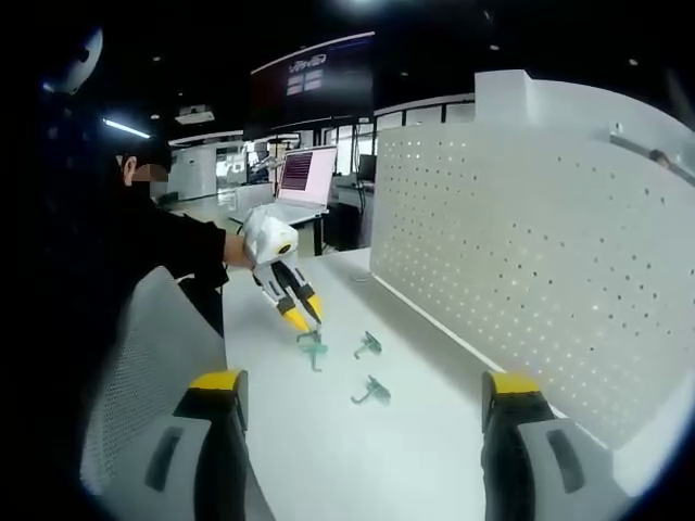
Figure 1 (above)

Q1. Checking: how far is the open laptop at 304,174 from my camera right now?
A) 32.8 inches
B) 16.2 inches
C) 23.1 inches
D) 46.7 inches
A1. A

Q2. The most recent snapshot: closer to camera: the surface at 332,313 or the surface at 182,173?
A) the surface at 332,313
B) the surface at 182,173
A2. A

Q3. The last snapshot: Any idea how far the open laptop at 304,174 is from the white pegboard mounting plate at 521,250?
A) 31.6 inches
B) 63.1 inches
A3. A

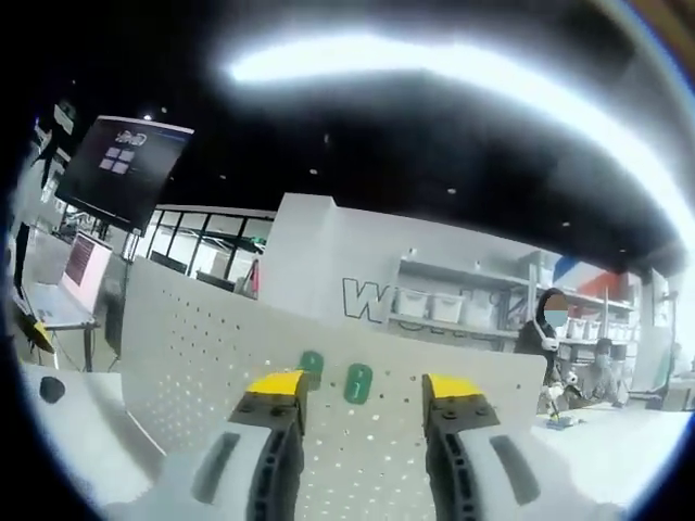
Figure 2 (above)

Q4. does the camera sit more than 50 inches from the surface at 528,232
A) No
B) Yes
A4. B

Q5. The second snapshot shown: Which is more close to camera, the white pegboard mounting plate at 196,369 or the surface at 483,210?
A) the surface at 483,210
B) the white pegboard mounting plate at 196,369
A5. B

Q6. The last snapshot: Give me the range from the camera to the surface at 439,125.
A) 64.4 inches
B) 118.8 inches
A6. A

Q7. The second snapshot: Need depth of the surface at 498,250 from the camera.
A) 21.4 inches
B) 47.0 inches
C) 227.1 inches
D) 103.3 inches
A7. D

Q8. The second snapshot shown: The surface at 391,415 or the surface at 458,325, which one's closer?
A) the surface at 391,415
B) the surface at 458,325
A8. A

